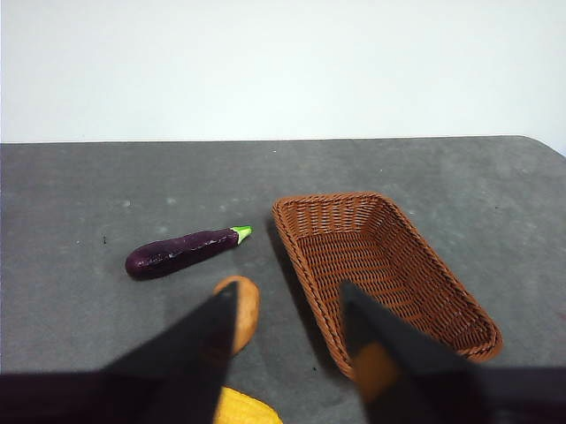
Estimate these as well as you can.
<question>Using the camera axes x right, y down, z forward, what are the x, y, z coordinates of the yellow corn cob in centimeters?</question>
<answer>(-4.6, 17.1, 35.2)</answer>
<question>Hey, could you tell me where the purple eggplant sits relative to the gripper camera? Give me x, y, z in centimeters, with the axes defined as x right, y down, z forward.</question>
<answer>(-16.1, 5.7, 48.6)</answer>
